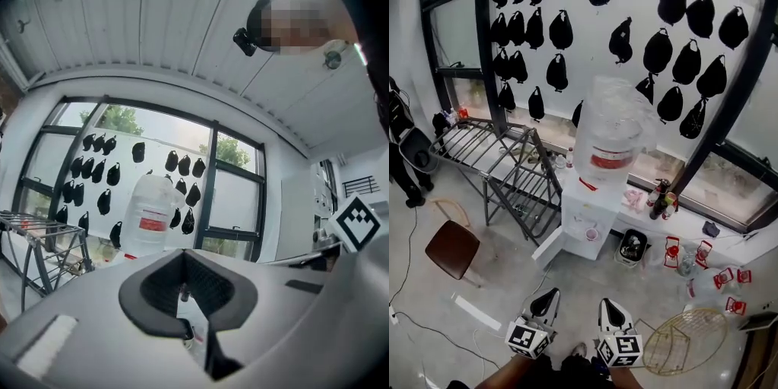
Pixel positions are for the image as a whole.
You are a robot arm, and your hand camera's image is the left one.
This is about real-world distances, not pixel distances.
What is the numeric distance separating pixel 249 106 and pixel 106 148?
186.6 cm

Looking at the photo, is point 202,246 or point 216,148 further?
point 216,148

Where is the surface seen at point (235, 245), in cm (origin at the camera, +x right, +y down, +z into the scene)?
(55.8, 66.7, 143.4)

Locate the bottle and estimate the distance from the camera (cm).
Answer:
(149, 216), 54.8 cm

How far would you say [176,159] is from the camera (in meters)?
1.28

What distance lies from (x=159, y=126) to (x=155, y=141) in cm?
25.0

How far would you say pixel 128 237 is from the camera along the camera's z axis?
0.51 metres

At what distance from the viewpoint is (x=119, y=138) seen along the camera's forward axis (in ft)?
3.58

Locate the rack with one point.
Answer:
[43,236]

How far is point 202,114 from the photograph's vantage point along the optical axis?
139.4 cm

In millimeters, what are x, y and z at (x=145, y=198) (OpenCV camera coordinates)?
(-250, 22, 553)

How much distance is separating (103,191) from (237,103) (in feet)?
6.27

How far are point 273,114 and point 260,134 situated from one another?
0.41m

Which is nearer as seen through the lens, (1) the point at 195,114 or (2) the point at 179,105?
(2) the point at 179,105

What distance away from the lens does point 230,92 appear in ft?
3.92

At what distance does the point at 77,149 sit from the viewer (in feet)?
2.85

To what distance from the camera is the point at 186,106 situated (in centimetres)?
128.2

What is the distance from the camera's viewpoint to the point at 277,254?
3.776 feet

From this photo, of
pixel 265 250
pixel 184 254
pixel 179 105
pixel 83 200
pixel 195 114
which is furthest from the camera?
pixel 195 114
